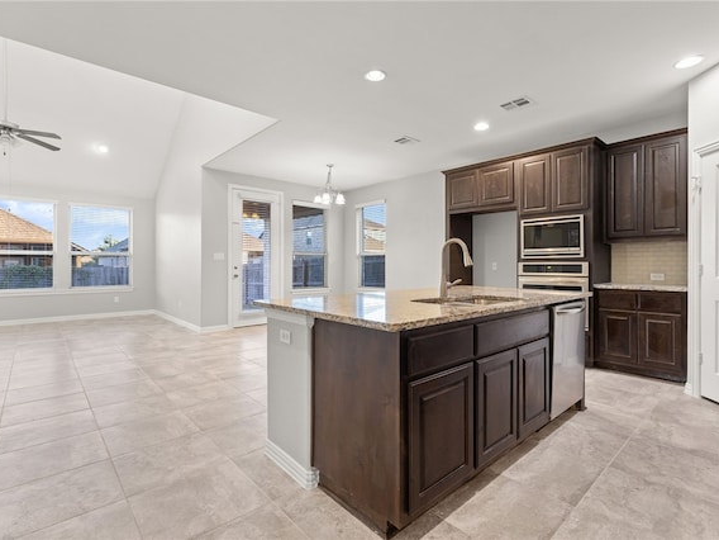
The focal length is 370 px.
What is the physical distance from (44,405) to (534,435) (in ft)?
12.3

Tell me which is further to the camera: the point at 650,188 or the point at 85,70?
the point at 85,70

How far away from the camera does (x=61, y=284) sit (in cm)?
725

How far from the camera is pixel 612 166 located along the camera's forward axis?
391cm

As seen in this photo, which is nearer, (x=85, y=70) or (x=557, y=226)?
(x=557, y=226)

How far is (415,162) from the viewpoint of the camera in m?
5.59

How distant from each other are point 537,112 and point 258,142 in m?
3.27

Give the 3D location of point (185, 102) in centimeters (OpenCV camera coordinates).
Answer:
(-287, -278, 633)

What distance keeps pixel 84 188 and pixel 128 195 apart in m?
0.72

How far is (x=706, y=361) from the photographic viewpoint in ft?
9.66

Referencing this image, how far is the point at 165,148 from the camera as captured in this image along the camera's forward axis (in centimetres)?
713

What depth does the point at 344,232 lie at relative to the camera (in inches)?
310

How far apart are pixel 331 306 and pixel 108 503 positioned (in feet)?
4.53

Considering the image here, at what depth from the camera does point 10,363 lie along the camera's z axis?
4.38 meters

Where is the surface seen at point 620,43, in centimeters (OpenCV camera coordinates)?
(180, -156, 248)

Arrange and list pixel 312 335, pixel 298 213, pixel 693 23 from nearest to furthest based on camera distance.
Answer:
pixel 312 335 → pixel 693 23 → pixel 298 213

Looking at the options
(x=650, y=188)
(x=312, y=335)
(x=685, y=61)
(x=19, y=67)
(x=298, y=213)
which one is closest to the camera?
(x=312, y=335)

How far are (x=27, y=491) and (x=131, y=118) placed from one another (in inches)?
239

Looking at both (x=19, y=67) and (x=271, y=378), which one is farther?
(x=19, y=67)

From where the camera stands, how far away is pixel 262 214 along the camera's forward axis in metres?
6.80

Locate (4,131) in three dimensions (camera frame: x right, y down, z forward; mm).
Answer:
(-3790, -1485, 4182)

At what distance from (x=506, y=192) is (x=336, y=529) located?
4.12 m

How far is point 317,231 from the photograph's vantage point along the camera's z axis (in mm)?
7638
